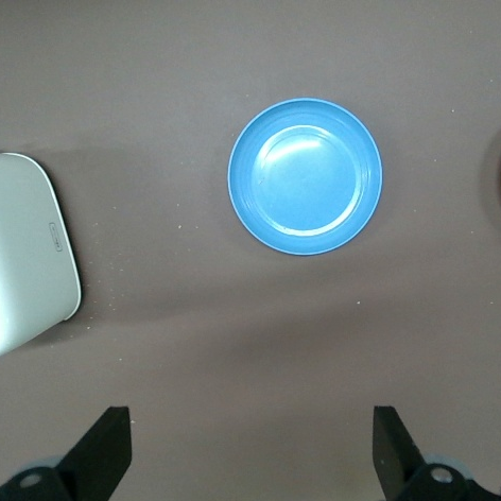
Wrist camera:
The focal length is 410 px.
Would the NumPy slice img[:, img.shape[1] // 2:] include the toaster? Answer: no
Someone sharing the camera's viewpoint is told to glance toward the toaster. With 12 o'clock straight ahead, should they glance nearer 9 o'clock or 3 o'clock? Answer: 9 o'clock
